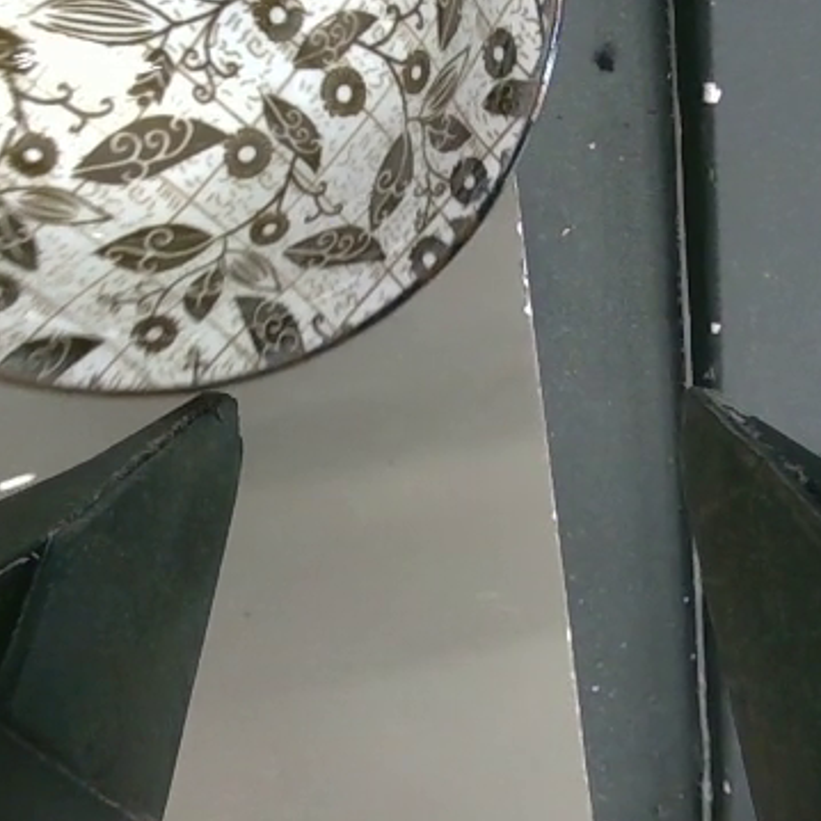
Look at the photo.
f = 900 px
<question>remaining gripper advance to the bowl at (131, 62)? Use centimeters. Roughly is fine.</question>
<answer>~5 cm</answer>
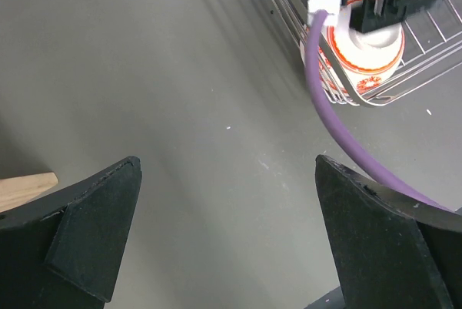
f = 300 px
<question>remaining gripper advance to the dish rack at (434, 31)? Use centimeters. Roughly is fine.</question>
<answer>~26 cm</answer>
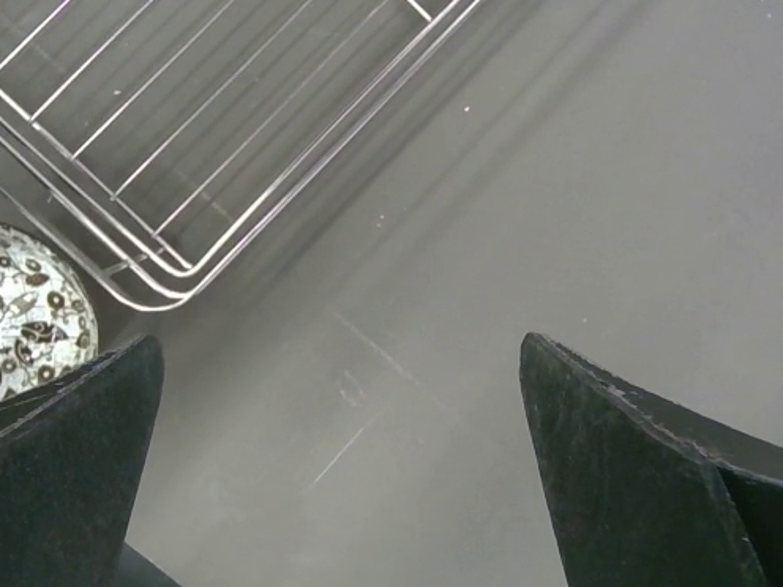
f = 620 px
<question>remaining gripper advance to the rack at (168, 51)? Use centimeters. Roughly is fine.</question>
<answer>~24 cm</answer>
